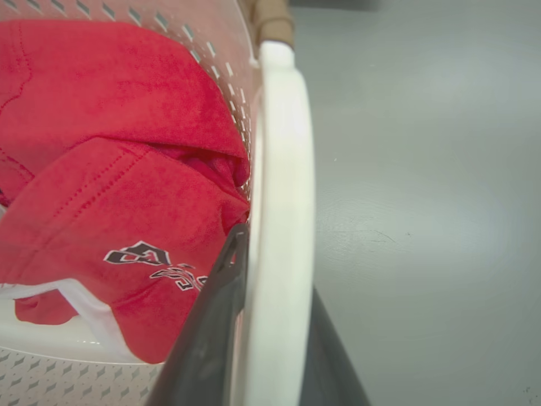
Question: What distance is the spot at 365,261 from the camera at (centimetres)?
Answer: Somewhere near 23.7 centimetres.

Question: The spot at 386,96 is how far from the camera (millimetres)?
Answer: It's about 277 millimetres away.

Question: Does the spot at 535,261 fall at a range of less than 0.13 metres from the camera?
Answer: no

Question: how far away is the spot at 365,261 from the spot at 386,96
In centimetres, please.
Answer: I get 16.3 centimetres.

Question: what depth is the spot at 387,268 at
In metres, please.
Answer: It's roughly 0.238 metres from the lens.

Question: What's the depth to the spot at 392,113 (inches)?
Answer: Looks like 10.8 inches.

